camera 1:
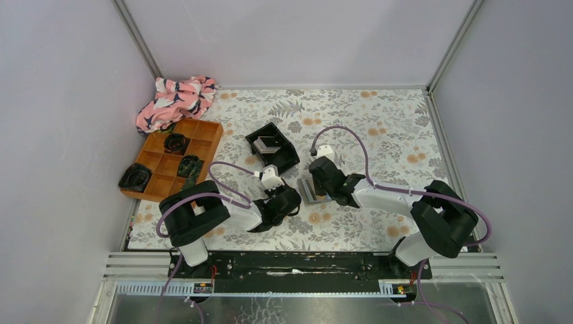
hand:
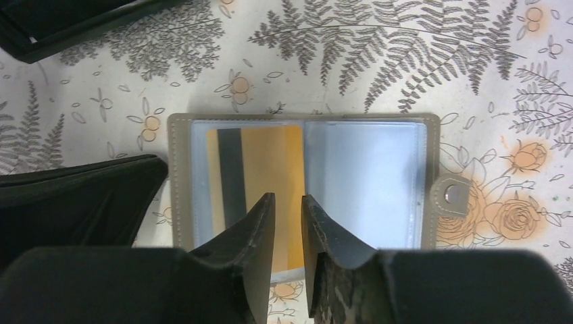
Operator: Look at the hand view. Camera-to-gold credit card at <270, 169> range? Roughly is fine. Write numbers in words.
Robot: one hundred sixty-three millimetres
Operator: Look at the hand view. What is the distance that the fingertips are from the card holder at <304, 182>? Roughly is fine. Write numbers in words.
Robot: twenty-five millimetres
